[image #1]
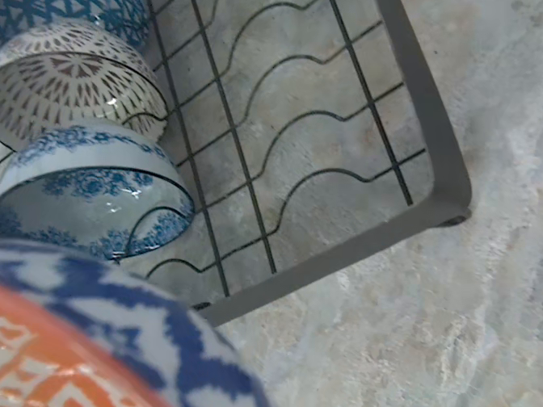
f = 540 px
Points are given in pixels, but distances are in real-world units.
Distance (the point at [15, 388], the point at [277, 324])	23.0 cm
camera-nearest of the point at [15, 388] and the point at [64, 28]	The point at [15, 388]
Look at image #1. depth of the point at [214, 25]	37.0 cm
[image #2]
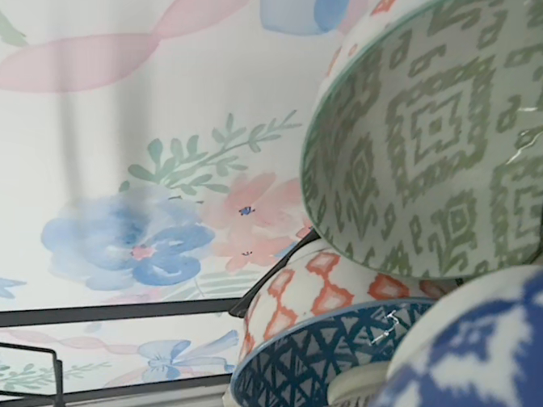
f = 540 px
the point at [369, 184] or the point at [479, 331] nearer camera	The point at [479, 331]
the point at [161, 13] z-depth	29.5 cm
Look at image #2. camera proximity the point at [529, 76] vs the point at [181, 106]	The point at [529, 76]
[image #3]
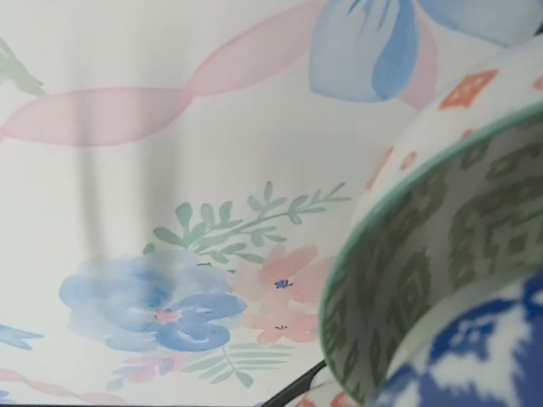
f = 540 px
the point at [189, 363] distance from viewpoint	50.0 cm
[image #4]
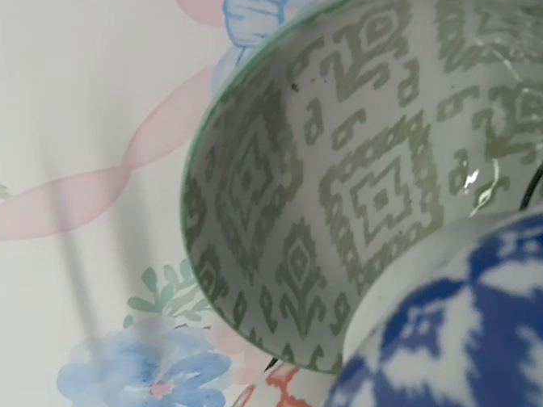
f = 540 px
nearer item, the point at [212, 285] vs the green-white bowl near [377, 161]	The point at [212, 285]
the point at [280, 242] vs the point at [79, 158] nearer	The point at [280, 242]
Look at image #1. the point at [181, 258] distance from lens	38.1 cm
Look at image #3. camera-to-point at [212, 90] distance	26.2 cm
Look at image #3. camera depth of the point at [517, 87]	8.5 cm
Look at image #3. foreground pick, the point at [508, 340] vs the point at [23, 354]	The point at [508, 340]
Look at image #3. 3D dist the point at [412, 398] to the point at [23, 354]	47.6 cm
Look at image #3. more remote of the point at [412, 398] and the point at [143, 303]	The point at [143, 303]
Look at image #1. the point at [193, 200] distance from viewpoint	35.0 cm
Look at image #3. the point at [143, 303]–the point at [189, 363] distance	11.1 cm
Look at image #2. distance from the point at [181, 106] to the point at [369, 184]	18.3 cm
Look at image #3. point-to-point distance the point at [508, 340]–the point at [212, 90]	21.9 cm
